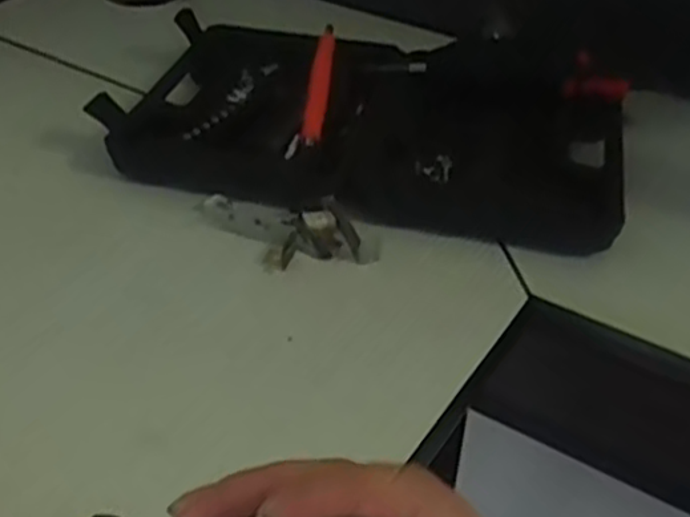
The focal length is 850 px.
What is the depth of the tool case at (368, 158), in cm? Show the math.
Opposite edges: (86, 110), (622, 162)
True size ≈ 39.0 cm
Apparent size = √((622 - 86)² + (162 - 110)²) = 539 px
Distance from the camera = focal length × true size / apparent size = 850 × 39.0 / 539 = 61.5 cm
